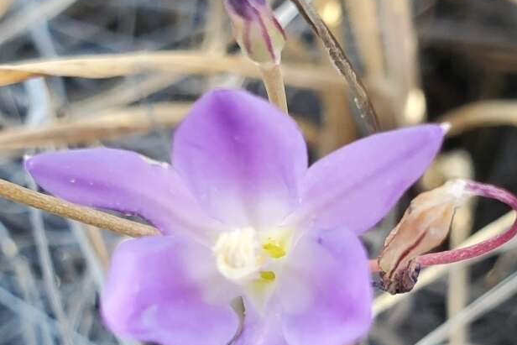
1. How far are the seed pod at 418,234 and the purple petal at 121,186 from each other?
The segment joining the seed pod at 418,234 and the purple petal at 121,186 has a length of 2.6 cm.
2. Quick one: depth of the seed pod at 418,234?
From the lens, the seed pod at 418,234 is about 13.7 cm away.
